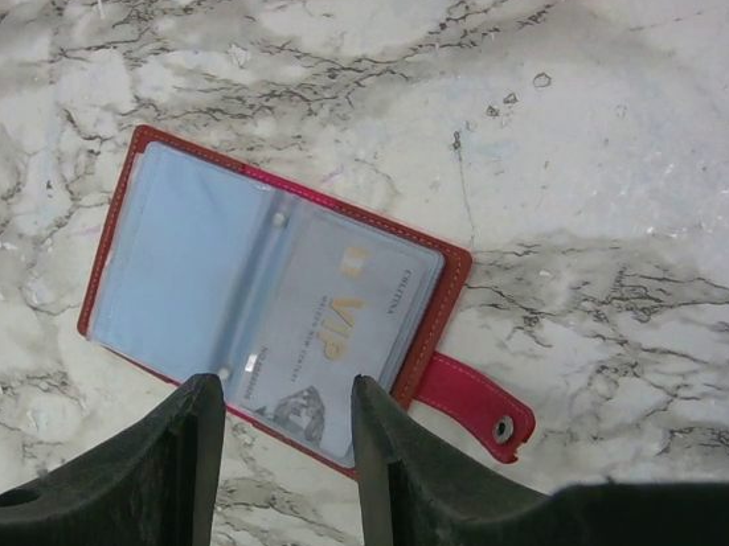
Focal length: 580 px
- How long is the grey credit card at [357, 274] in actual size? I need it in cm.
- 9.1 cm or so.
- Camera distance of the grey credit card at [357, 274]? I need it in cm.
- Maybe 22.3 cm.
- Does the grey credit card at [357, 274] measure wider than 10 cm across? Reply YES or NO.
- NO
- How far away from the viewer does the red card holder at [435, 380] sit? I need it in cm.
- About 22.6 cm.
